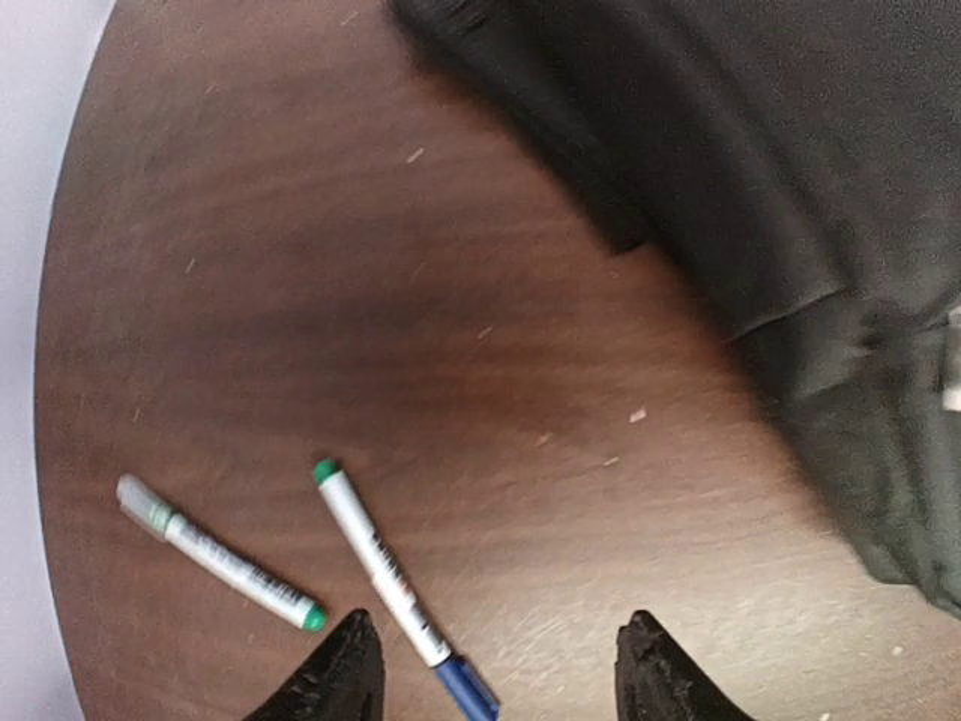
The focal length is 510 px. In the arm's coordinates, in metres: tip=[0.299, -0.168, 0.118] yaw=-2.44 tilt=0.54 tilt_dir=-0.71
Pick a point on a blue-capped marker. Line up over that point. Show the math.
Blue-capped marker: pixel (394, 579)
Spot straight below the gripper: (523, 531)
Gap right in the picture ~ -0.054 m
Gap up in the picture ~ -0.022 m
Picture right, in the arm's axes = (cos(yaw), sin(yaw)) = (cos(-2.44), sin(-2.44)) = (-0.764, -0.645)
Picture up, in the arm's axes = (-sin(yaw), cos(yaw)) = (0.645, -0.764)
Move = gap right * picture right + gap up * picture up = -0.054 * (-0.764, -0.645) + (-0.022) * (0.645, -0.764) = (0.027, 0.052) m
Goal = tip + move = (0.299, -0.168) + (0.027, 0.052) = (0.326, -0.116) m
Length of the move = sqrt(0.027**2 + 0.052**2) = 0.059 m
Already lined up (within 0.02 m)? 0.059 >= 0.02, so no
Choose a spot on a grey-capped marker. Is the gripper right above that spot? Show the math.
Grey-capped marker: pixel (216, 552)
Spot straight below the gripper: (523, 531)
Gap right in the picture ~ -0.145 m
Gap up in the picture ~ -0.020 m
Picture right, in the arm's axes = (cos(yaw), sin(yaw)) = (cos(-2.44), sin(-2.44)) = (-0.764, -0.645)
Picture up, in the arm's axes = (-sin(yaw), cos(yaw)) = (0.645, -0.764)
Move = gap right * picture right + gap up * picture up = -0.145 * (-0.764, -0.645) + (-0.020) * (0.645, -0.764) = (0.098, 0.109) m
Goal = tip + move = (0.299, -0.168) + (0.098, 0.109) = (0.397, -0.059) m
Length of the move = sqrt(0.098**2 + 0.109**2) = 0.147 m
Lined up (within 0.02 m)? 0.147 >= 0.02, so no
